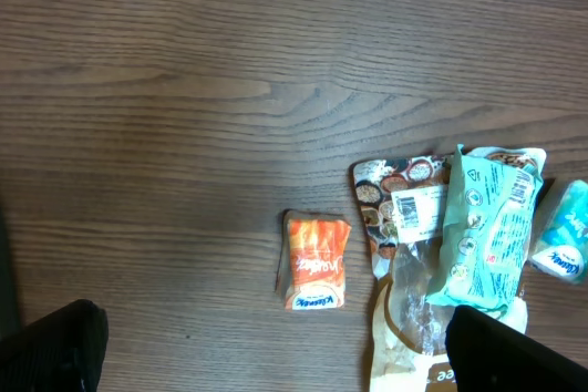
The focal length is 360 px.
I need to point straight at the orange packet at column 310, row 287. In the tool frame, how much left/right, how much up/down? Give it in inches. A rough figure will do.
right: 1 in and down: 4 in

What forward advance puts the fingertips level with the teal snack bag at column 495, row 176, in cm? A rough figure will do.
17 cm

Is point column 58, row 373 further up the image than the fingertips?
no

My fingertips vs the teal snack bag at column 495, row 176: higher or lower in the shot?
lower

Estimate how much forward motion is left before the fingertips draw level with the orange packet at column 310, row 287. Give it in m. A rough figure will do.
0.15 m

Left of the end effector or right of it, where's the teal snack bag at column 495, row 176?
right

